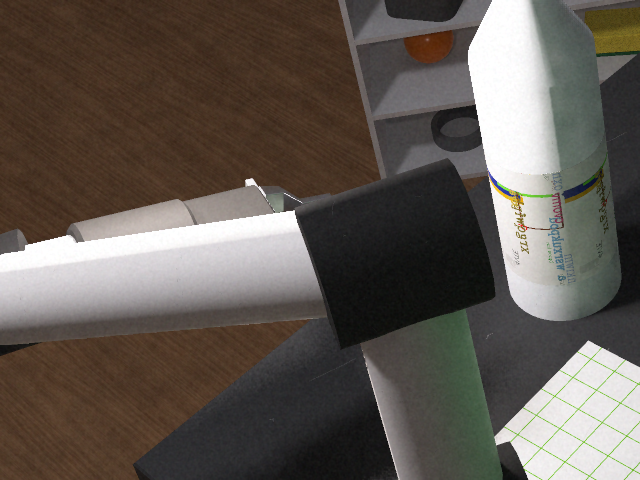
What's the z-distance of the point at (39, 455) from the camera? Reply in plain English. 8.6 ft or so.
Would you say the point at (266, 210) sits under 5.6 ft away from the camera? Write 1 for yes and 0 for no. 1
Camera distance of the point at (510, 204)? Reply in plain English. It's 4.2 ft away.
